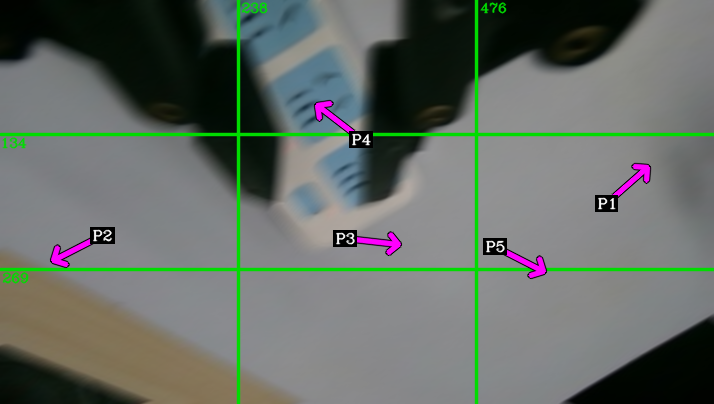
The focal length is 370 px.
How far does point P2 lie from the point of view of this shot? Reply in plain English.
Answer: 20.6 cm or so.
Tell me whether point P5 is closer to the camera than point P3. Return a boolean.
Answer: False
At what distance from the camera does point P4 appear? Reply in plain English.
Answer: It's about 16.5 cm away.
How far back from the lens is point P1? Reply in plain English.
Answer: About 25.9 cm.
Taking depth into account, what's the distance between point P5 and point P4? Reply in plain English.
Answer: Straight line: 22.8 cm.
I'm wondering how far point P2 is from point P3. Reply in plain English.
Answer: I'd say 20.5 cm.
